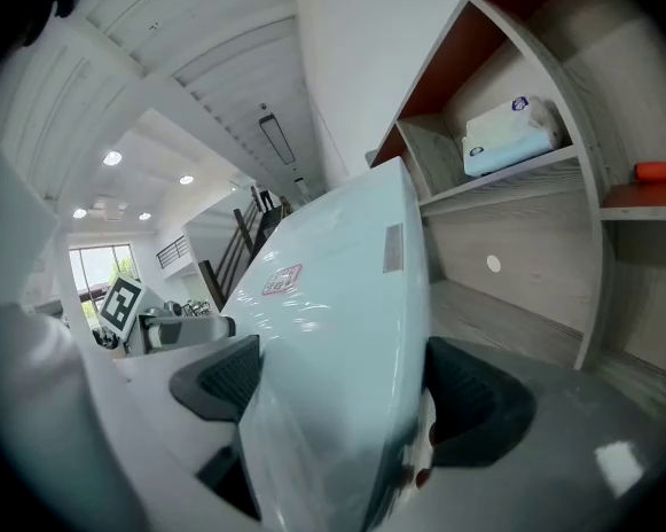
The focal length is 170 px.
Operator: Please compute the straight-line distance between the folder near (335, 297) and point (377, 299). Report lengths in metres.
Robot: 0.026
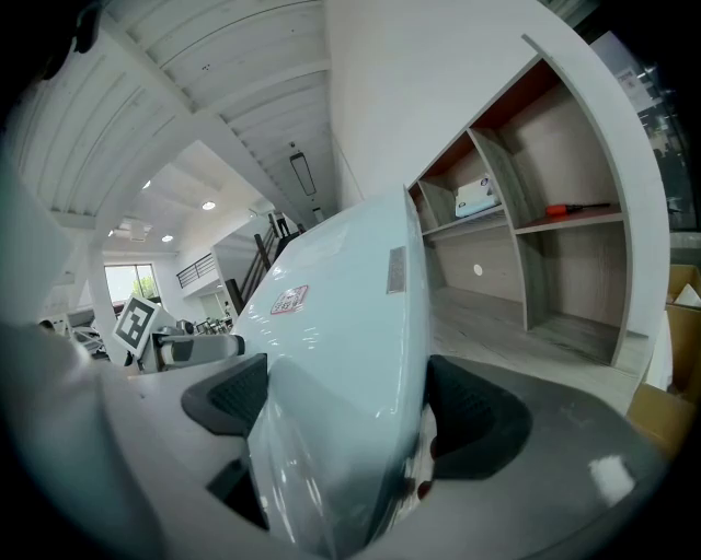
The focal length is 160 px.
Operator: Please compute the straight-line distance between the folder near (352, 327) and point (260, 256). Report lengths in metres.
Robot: 5.095
